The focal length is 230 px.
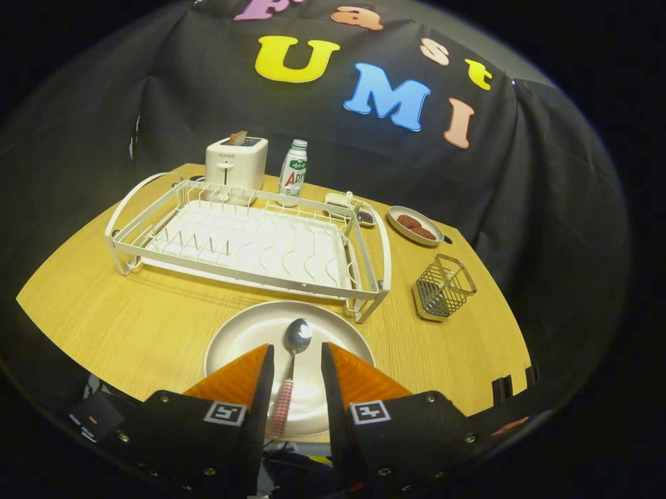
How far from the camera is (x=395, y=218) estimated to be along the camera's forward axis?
0.701m

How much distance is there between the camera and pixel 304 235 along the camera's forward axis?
0.466 metres

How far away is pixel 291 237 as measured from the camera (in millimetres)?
447

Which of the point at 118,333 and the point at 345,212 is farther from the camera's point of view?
the point at 345,212

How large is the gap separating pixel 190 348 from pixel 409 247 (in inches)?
22.13

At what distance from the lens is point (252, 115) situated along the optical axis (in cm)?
65.1

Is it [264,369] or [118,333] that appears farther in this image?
[118,333]

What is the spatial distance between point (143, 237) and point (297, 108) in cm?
71.1

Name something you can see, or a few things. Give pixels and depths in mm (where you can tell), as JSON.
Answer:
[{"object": "white bottle", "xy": [294, 168], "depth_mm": 487}, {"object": "white dish rack", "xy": [266, 280], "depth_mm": 262}, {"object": "small tray", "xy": [346, 203]}, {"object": "round white plate", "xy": [239, 336], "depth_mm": 233}, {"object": "white toaster", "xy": [235, 164], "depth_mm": 403}, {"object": "wire basket", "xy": [442, 286]}]

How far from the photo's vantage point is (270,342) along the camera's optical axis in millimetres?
246

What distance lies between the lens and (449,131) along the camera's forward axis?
78.0 cm

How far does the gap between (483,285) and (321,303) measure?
48.1 cm

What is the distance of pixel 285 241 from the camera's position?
43.1cm

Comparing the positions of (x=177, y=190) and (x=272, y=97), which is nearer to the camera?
(x=177, y=190)

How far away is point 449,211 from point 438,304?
815 mm

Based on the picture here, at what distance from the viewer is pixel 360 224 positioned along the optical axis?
0.610 metres

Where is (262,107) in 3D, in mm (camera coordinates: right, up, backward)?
(-228, 596, -641)

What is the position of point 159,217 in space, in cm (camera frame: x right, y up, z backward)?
(-35.8, 8.4, -37.0)
